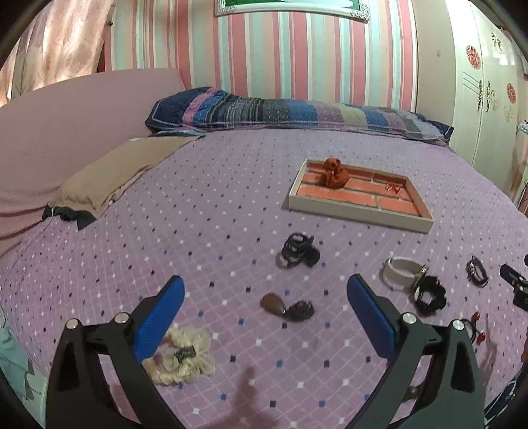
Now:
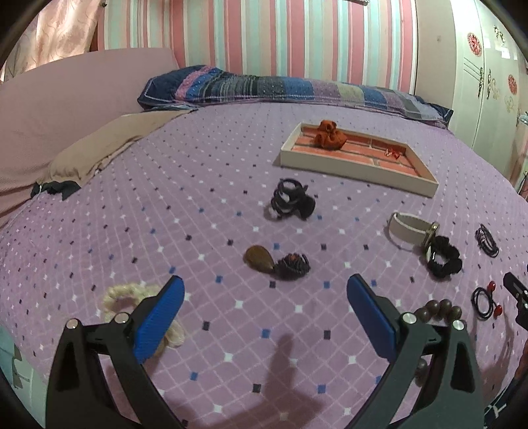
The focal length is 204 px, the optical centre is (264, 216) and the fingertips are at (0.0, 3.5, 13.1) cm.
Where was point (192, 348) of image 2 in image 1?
[222, 376]
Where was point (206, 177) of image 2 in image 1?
[221, 221]
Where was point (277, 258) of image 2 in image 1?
[287, 304]
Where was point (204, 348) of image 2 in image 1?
[232, 376]
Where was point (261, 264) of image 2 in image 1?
[275, 308]
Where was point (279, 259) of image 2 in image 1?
[289, 306]
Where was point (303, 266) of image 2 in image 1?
[309, 311]
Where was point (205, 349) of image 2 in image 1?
[232, 376]
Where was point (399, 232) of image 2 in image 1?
[391, 276]
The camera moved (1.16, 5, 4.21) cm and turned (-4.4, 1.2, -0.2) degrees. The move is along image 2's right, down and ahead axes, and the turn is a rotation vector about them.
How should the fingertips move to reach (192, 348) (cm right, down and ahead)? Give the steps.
Same point in image 1: (222, 376)
Lens distortion: too large to triangulate
Depth by eye ≈ 14.2 cm
Right of the camera ≈ -6.3 cm
Down from the camera ≈ 11.5 cm
Offset = (right, down, depth) - fingertips = (-6.3, 11.5, 14.2) - (0.0, 3.5, 13.1) = (-6.3, 8.0, 1.1) cm
Between the fingers? no
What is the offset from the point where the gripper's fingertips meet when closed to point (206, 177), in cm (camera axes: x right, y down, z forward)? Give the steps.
Same point in image 1: (221, 221)
Lens distortion: too large to triangulate
Depth by eye ≈ 35.2 cm
Right of the camera ≈ -10.4 cm
Down from the camera ≈ -7.1 cm
Offset = (right, down, depth) - fingertips = (-10.4, -7.1, 35.2) - (0.0, 3.5, 13.1) = (-10.4, -10.6, 22.1) cm
Between the fingers? no
